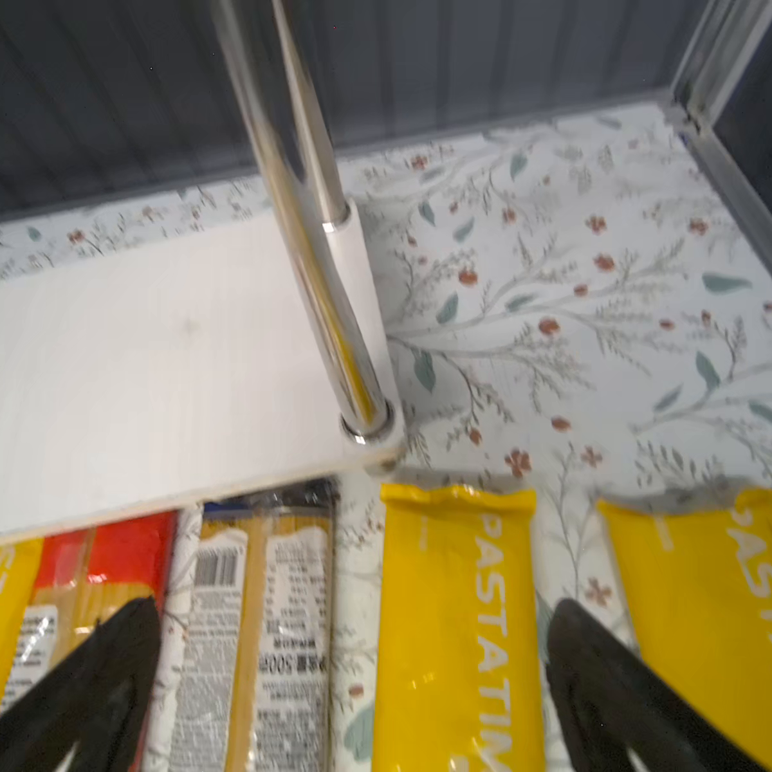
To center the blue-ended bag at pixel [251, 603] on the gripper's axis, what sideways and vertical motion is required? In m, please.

0.056 meters left, 0.134 meters down.

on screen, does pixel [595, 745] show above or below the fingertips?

Below.

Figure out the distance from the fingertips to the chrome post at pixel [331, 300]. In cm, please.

Roughly 10.3 centimeters.

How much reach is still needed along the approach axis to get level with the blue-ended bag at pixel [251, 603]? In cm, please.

Roughly 10.7 centimeters.

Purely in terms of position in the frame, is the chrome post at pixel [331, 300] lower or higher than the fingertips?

Higher.

